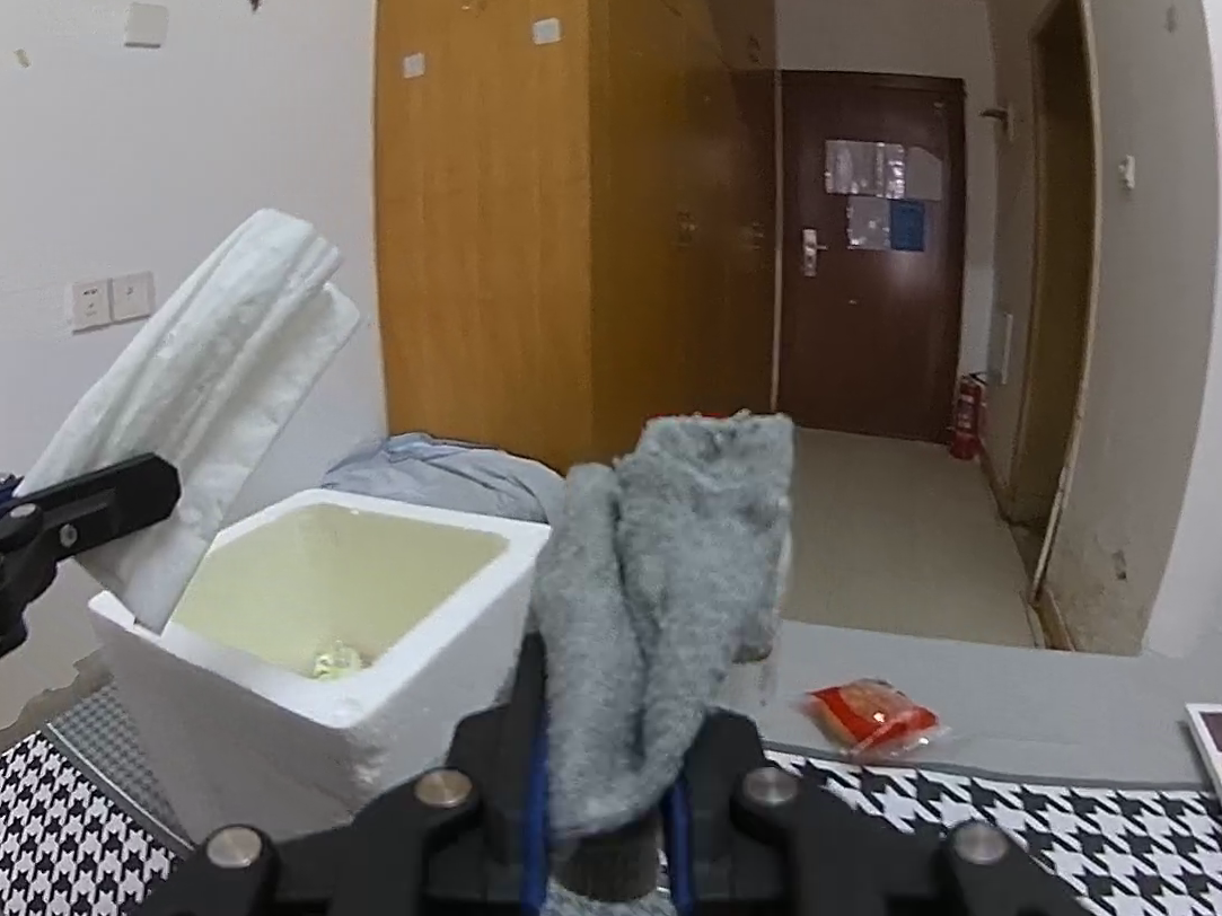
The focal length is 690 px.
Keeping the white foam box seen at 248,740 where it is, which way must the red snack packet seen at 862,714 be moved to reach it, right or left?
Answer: left
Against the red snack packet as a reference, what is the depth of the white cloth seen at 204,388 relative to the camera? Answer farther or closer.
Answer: closer
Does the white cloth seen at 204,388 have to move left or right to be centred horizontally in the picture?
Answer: right
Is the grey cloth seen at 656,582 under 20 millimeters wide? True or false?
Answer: false
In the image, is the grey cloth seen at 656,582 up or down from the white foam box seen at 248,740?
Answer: up
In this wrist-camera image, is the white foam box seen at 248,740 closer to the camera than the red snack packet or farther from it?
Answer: closer
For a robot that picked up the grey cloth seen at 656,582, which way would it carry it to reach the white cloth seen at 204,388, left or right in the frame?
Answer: left
